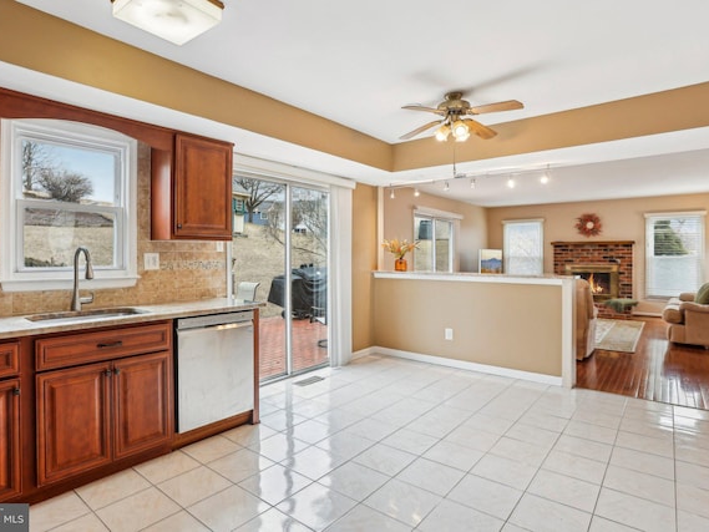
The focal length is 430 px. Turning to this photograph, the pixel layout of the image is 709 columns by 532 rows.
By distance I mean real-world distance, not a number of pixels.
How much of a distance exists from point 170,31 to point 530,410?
3.55 meters

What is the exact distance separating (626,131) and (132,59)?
3.44 metres

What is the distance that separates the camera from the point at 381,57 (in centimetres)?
261

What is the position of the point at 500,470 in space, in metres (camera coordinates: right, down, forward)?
(0.85, 1.19, 2.52)

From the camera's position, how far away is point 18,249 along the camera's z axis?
8.12ft

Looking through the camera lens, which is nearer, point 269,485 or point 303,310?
point 269,485

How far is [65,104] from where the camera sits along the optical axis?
2.43 m

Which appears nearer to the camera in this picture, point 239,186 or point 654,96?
point 654,96

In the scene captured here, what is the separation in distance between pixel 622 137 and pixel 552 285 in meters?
1.45

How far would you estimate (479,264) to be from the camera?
9.43m

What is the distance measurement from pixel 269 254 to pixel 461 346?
7.59ft

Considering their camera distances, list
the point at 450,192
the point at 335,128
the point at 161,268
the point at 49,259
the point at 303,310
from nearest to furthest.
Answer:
1. the point at 49,259
2. the point at 161,268
3. the point at 335,128
4. the point at 303,310
5. the point at 450,192

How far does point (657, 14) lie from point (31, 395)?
3.64m

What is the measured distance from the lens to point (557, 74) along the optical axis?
2.85 metres

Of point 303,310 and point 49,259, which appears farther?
point 303,310

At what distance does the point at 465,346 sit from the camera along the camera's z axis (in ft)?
15.4

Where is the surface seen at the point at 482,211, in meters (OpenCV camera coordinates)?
(2.93, -1.25, 9.82)

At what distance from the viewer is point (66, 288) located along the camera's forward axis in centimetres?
264

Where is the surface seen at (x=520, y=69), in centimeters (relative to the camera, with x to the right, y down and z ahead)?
(107, -127, 278)

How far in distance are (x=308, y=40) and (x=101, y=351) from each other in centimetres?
209

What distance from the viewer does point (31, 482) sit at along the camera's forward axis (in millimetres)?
2076

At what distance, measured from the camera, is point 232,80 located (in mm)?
2893

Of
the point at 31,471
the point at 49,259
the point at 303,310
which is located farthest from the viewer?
the point at 303,310
